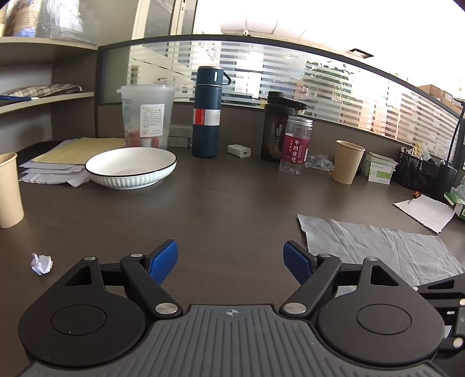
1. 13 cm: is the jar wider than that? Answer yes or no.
No
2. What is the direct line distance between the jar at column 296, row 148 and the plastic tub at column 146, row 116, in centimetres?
34.7
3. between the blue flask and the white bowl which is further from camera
blue flask
